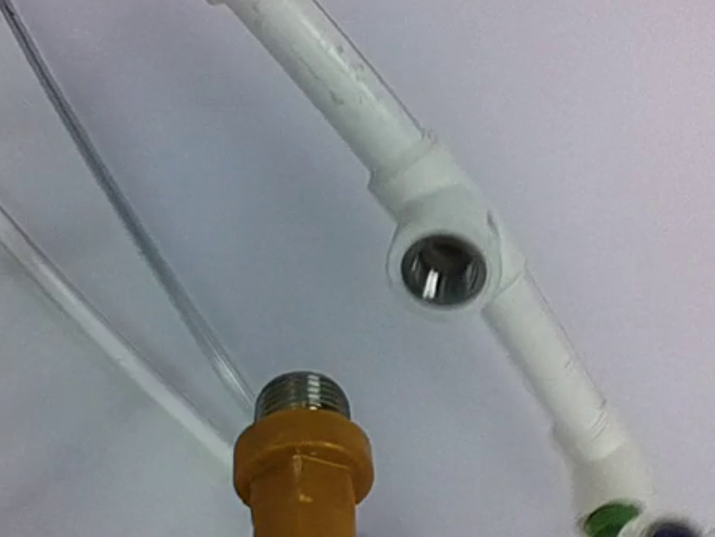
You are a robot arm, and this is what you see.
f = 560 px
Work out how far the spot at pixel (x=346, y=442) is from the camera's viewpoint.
9.8 centimeters or so.
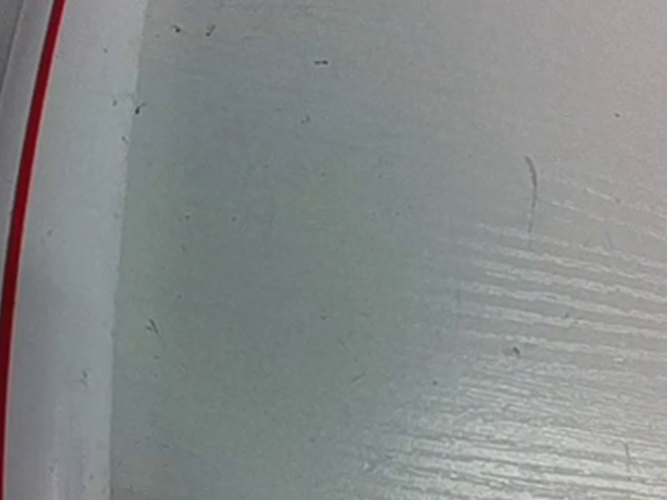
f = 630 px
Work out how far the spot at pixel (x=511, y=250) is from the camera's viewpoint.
11.7 centimeters or so.
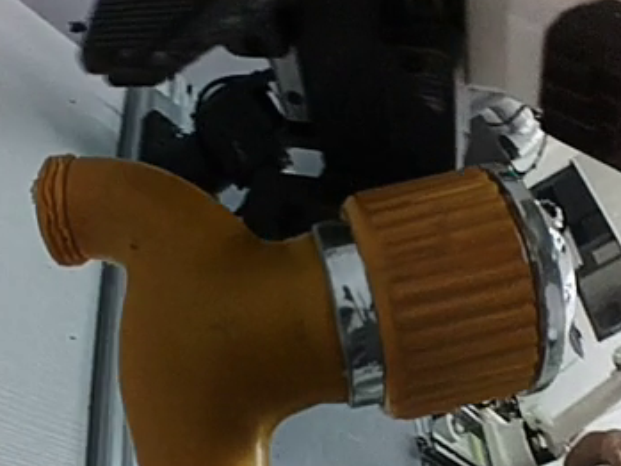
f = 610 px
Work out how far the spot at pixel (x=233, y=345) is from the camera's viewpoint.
8.2 centimeters or so.
